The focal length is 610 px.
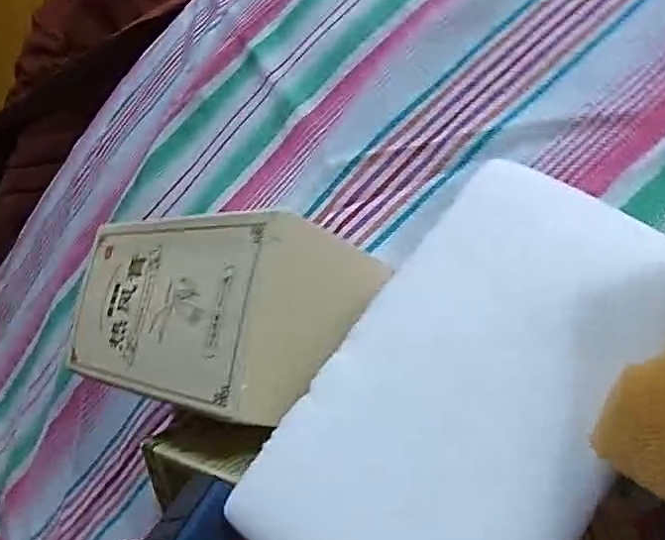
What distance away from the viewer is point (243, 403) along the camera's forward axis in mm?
135

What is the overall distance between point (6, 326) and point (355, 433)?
35.1 cm

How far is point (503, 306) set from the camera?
0.095 metres

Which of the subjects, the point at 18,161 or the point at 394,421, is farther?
the point at 18,161

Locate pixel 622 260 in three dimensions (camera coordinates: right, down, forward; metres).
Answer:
(0.046, -0.002, 0.090)

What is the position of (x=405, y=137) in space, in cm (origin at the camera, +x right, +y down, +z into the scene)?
(2.2, -4.2, 19.1)

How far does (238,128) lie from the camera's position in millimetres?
252

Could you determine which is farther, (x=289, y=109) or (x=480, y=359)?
(x=289, y=109)

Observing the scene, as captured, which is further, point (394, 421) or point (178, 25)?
point (178, 25)

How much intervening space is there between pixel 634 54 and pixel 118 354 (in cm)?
17.1

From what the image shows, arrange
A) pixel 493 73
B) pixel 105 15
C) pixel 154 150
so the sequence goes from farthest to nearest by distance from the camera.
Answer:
pixel 105 15
pixel 154 150
pixel 493 73

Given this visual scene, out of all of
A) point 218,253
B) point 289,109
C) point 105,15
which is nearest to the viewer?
point 218,253

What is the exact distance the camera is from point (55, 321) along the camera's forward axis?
12.38 inches

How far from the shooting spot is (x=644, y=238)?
9.0 centimetres

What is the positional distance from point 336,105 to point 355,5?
49 mm

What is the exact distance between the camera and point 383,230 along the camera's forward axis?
186 mm

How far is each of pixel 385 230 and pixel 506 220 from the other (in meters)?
0.084

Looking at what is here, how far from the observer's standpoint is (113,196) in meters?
0.306

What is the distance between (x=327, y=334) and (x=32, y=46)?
453mm

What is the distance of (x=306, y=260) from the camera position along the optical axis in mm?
145

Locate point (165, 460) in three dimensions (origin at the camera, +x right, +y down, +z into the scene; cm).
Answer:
(-4.8, 5.1, 16.0)

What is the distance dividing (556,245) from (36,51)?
49.6cm

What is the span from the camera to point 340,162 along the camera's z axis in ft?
0.677
